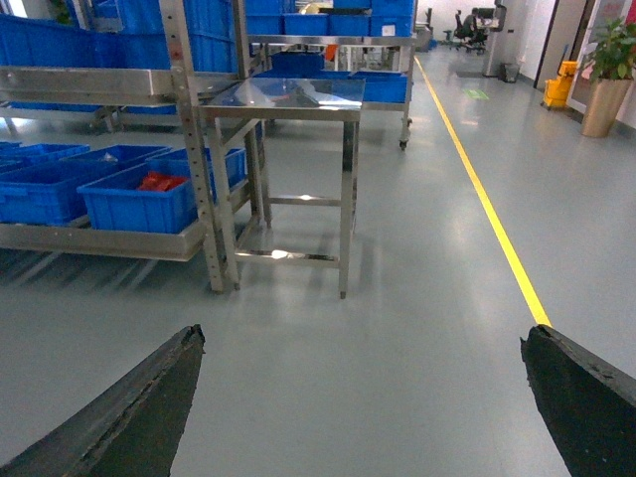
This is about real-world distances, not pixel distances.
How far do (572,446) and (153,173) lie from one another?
1947mm

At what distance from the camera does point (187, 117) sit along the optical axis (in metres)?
1.29

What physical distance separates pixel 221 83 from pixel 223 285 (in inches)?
31.94

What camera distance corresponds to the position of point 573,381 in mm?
83

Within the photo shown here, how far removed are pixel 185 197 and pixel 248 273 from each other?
1.660ft

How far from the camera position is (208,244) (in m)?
1.56

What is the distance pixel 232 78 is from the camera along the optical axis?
1767mm

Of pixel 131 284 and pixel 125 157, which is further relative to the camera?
pixel 125 157

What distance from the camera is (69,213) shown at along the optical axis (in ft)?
5.02

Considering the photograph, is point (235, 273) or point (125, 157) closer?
point (235, 273)

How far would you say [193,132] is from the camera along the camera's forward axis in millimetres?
1319

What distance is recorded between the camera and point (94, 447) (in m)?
0.06

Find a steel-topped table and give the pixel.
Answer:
(288,99)

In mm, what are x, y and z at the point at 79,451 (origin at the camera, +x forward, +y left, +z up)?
(61, 37, -31)

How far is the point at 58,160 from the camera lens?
183.3 centimetres

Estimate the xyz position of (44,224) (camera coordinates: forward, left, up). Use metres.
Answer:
(1.509, 1.060, 0.088)

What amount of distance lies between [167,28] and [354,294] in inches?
45.92
